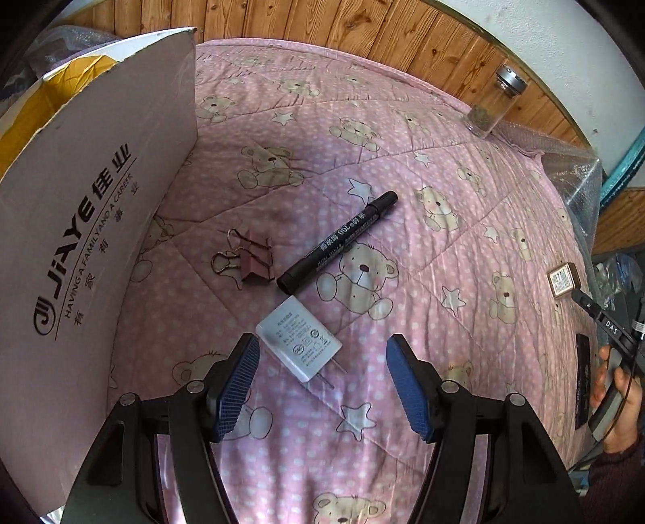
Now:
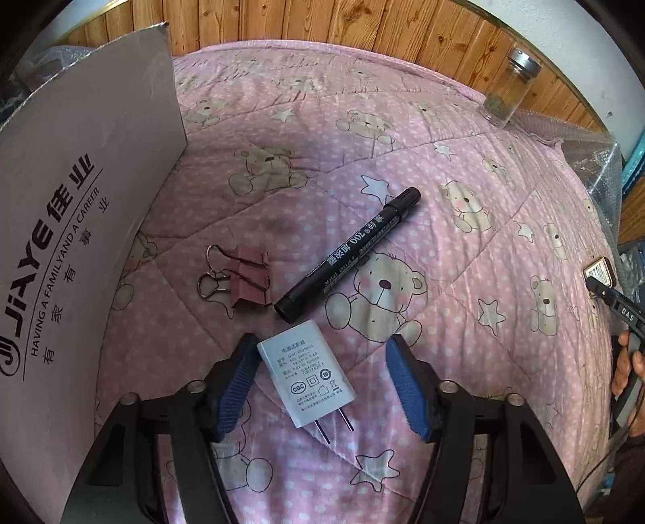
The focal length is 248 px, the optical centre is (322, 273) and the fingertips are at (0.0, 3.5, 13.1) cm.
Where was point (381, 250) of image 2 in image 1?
[362, 241]
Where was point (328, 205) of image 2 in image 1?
[320, 202]
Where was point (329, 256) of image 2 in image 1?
[321, 243]
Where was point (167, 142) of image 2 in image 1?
[185, 136]
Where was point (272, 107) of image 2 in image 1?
[273, 109]
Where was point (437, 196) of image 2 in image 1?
[412, 199]
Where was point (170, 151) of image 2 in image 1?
[186, 145]
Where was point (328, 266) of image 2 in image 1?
[320, 251]
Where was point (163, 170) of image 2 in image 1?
[178, 161]
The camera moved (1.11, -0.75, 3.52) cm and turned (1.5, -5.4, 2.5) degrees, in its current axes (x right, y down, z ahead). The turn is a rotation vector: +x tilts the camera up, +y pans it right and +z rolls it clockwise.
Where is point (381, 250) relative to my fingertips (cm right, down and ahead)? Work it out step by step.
In image 1: (362, 241)
Lens distortion: small
Without the rotation = (362, 241) rotated by (-1.5, 5.4, -2.5) degrees = (385, 245)
Parallax in y = 245 − 250 = -5 px, too small to triangulate
Depth by eye ≈ 15.7 cm
Right of the camera = (x − centre x) × depth / focal length = (381 − 322) × 15.7 / 248 = 3.7 cm
Down from the camera = (y − centre y) × depth / focal length = (250 − 273) × 15.7 / 248 = -1.5 cm
From the fingertips = (right, down, depth) − fingertips = (3.7, -1.5, 15.7) − (0.0, 3.5, 13.1) = (3.7, -5.0, 2.6) cm
Would closing now pinch that exact spot? no
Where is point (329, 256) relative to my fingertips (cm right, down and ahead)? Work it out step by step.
In image 1: (321, 243)
Lens distortion: small
Without the rotation = (321, 243) rotated by (-1.5, 5.4, -2.5) degrees = (343, 249)
Parallax in x = 343 − 329 = 14 px
Pixels from centre = 343 − 322 = 21 px
Depth = (focal length × move right − pixels from centre × move ahead) / parallax = (248 × 1.11 − 21 × 3.52) / 14 = (275.28 − 73.92) / 14 = 201.36 / 14 = 14.4 cm
Right of the camera = (x − centre x) × depth / focal length = (329 − 322) × 14.4 / 248 = 0.4 cm
Down from the camera = (y − centre y) × depth / focal length = (256 − 273) × 14.4 / 248 = -1.0 cm
From the fingertips = (right, down, depth) − fingertips = (0.4, -1.0, 14.4) − (0.0, 3.5, 13.1) = (0.4, -4.5, 1.3) cm
Would closing now pinch that exact spot? no
